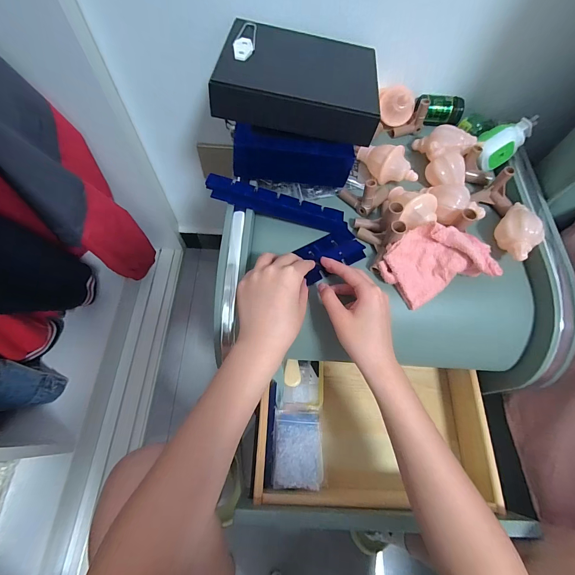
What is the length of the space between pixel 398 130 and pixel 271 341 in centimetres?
42.6

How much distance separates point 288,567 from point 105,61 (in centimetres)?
98.3

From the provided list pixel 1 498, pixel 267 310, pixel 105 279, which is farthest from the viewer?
pixel 105 279

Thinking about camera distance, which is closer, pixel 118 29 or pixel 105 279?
pixel 118 29

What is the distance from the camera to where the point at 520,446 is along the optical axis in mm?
454

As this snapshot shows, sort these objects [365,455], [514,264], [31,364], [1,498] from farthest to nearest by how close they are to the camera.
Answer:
[31,364], [1,498], [365,455], [514,264]

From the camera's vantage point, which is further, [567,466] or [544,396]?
[544,396]

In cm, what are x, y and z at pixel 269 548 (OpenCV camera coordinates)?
(-3.8, 54.4, 62.5)

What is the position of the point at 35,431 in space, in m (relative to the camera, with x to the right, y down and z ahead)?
(-0.504, 0.289, 0.602)

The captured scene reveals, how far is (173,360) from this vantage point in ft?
2.570

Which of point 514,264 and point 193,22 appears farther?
point 193,22

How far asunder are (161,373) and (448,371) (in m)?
0.651

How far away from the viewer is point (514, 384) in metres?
0.416

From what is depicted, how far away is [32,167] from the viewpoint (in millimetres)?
482

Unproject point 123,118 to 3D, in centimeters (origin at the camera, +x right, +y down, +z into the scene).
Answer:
(-30.2, -31.0, 55.2)

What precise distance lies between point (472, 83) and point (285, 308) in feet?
1.687

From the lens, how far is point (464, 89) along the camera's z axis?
505 mm

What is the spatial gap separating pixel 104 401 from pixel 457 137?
89.1cm

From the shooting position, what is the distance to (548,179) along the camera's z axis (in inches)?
17.00

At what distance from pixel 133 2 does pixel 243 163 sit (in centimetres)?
32.7

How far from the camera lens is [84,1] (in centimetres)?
41.0

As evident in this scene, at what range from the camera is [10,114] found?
438mm

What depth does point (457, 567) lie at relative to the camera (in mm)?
254
